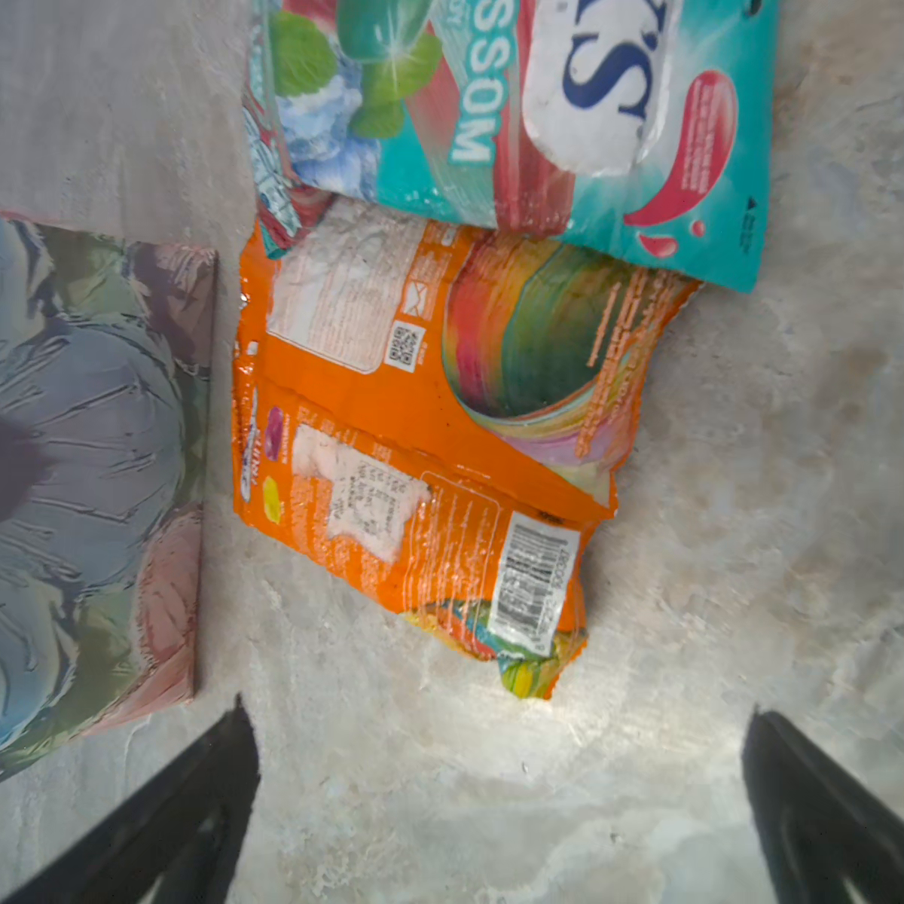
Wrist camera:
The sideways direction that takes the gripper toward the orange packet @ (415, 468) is left.
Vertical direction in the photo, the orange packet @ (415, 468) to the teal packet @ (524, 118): up.
